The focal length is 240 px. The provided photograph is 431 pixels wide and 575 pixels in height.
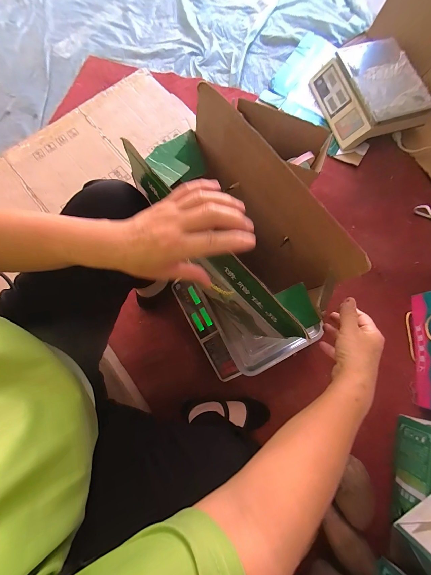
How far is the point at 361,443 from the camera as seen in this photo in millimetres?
719

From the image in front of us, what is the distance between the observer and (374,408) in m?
0.742

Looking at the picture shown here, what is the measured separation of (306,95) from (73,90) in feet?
2.952

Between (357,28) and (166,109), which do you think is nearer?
(166,109)

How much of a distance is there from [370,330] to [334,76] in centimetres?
103.8

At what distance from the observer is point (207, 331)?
683 mm

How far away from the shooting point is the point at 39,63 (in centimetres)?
101.0

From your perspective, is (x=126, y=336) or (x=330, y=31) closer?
(x=126, y=336)

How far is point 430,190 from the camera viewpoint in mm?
886

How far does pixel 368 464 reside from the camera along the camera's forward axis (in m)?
0.681

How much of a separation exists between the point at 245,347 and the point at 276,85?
1.027 meters

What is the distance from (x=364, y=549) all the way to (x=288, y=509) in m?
0.649

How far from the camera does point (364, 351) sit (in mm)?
290

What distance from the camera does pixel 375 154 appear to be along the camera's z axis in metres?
0.893

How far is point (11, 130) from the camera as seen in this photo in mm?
924

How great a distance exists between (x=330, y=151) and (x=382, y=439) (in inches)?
39.14

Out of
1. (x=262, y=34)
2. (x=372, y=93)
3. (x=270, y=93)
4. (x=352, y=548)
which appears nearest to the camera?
(x=352, y=548)

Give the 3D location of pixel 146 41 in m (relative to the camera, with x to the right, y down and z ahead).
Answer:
(-0.292, -1.028, 1.046)

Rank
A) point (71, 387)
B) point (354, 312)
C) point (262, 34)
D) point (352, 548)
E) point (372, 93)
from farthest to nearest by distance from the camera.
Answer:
point (262, 34) → point (372, 93) → point (352, 548) → point (354, 312) → point (71, 387)

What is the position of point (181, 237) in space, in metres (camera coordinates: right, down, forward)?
(-0.032, -0.046, 0.229)

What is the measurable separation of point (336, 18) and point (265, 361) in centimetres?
144.1

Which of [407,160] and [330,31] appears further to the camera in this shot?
[330,31]

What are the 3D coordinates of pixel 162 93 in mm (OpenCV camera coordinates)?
(-205, -750, 958)
